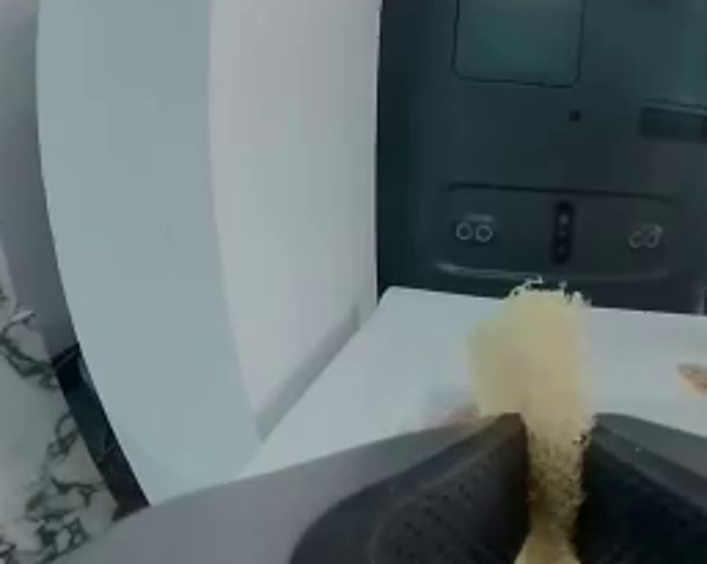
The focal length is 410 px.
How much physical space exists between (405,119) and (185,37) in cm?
32.2

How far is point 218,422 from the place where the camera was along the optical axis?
34.4 cm

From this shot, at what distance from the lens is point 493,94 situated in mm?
443

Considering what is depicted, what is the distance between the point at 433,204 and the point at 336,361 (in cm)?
25.5

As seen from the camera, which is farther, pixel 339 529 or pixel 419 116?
pixel 419 116

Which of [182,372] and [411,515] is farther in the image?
[182,372]

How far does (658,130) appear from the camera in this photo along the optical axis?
0.393 metres

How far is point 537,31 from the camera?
39.5cm

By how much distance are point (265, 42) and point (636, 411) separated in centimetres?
39.8

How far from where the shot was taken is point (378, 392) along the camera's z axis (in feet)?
1.121

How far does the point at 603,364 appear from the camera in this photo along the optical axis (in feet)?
1.075

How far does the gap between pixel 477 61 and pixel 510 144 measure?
0.109 m

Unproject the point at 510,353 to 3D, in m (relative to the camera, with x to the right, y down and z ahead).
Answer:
(0.039, 0.019, 0.102)

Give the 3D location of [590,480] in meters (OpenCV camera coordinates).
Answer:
(0.053, 0.051, 0.087)

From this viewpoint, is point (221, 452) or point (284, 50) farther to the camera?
point (221, 452)

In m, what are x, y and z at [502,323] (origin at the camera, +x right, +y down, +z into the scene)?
(0.038, 0.012, 0.105)

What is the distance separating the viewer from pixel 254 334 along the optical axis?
0.317m

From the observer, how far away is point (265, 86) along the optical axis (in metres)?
0.278

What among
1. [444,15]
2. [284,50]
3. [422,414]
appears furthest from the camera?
[444,15]

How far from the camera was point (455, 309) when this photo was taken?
16.59 inches

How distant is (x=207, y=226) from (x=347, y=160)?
17.6cm

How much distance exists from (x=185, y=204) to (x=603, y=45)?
0.460 meters

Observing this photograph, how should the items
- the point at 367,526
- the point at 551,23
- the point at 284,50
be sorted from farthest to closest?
the point at 551,23 → the point at 284,50 → the point at 367,526
